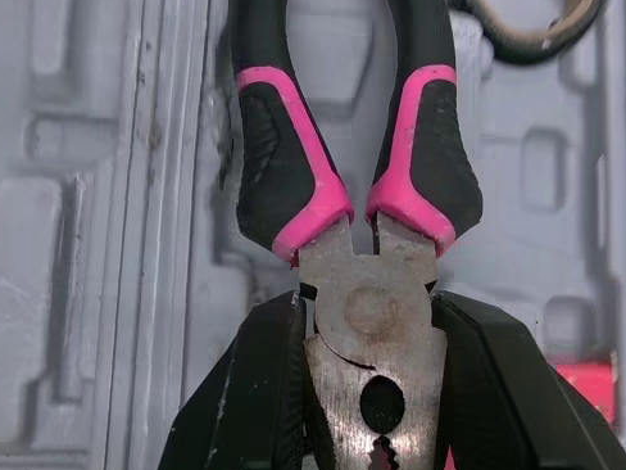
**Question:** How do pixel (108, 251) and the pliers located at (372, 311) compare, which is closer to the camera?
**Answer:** the pliers located at (372, 311)

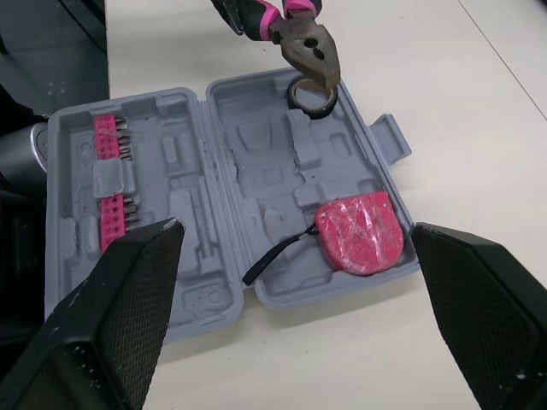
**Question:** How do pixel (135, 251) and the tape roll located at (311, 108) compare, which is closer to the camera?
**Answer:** pixel (135, 251)

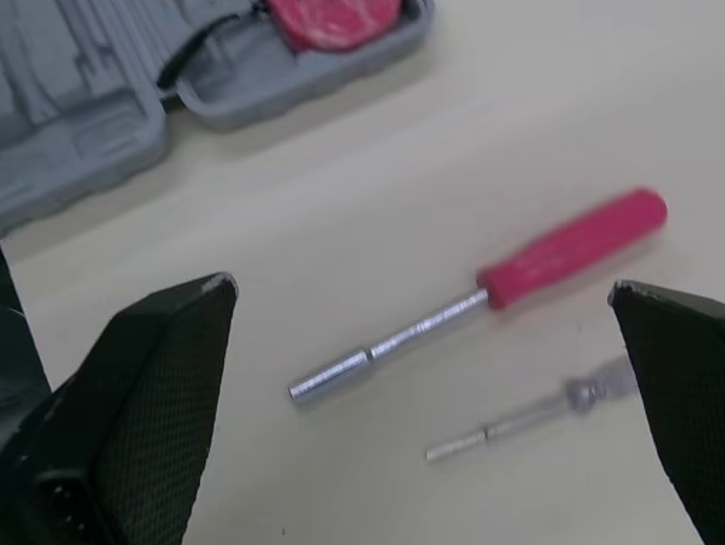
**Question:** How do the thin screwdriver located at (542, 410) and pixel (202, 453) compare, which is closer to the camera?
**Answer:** pixel (202, 453)

